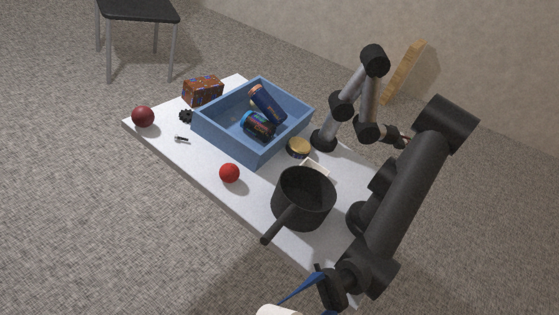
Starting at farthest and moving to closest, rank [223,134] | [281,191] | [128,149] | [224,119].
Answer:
[128,149] → [224,119] → [223,134] → [281,191]

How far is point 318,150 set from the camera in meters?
1.297

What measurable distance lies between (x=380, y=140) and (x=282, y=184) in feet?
1.279

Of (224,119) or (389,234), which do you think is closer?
(389,234)

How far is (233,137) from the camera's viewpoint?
109.4 cm

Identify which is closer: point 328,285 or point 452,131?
point 328,285

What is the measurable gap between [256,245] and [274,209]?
791 millimetres

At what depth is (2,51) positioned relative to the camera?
220.9cm

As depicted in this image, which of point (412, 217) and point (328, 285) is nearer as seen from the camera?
point (328, 285)

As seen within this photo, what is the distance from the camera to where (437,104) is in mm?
868

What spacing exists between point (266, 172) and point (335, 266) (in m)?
0.379

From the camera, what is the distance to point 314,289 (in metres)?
1.672

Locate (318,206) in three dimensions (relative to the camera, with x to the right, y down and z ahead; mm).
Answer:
(117, 147, 1092)

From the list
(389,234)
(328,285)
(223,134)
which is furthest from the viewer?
(223,134)

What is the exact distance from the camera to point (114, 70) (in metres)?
2.400

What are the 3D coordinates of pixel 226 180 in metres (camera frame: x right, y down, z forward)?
(-0.149, 0.064, 1.026)

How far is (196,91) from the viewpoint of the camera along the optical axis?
1217mm

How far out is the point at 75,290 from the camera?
1364 millimetres

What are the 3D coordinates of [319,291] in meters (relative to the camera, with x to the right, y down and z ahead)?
(0.089, 0.296, 0.802)

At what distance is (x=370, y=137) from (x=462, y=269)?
1334 mm

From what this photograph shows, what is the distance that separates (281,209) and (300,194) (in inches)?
5.57

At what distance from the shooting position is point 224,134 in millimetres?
1104

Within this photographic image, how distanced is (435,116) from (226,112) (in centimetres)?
71.1
